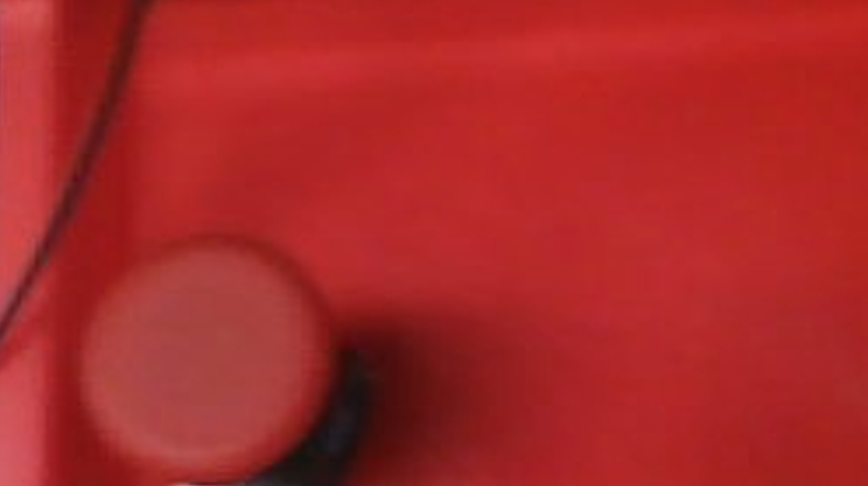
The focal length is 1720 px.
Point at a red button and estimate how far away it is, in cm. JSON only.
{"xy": [208, 354], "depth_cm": 25.7}
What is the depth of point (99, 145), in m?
0.327
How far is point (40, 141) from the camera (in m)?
0.323
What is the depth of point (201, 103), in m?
0.350
